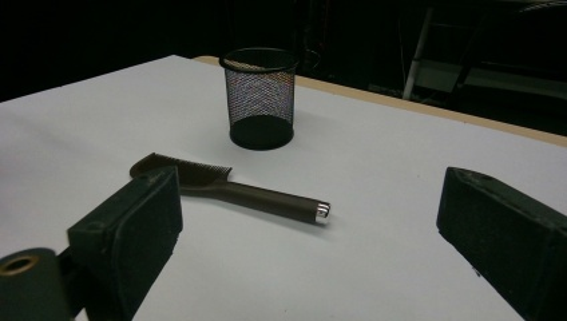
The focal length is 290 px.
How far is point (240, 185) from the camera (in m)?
0.272
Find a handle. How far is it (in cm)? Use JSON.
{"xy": [296, 207], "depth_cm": 24.8}
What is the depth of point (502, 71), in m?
1.366
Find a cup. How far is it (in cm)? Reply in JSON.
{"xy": [254, 59], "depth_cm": 35.7}
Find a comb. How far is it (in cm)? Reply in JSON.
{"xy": [203, 178], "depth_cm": 29.1}
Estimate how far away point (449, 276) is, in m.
0.215
